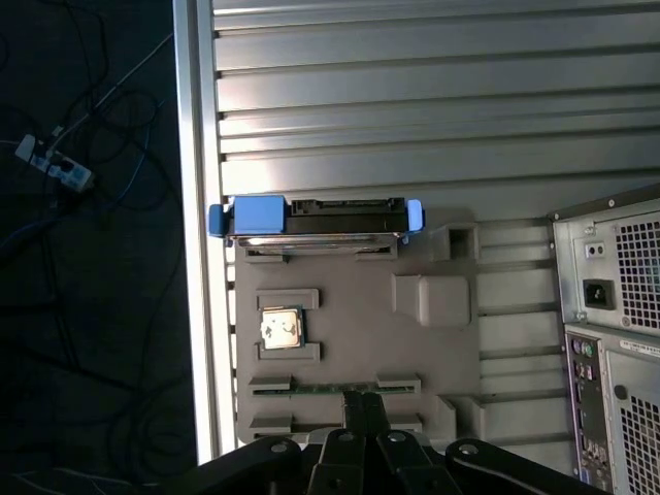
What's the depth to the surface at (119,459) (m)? ~1.179 meters
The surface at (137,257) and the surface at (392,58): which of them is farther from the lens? the surface at (137,257)
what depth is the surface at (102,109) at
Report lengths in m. ~1.209 meters
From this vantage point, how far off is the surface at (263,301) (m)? ~0.358 meters
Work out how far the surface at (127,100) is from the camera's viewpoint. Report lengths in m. ~1.211 meters
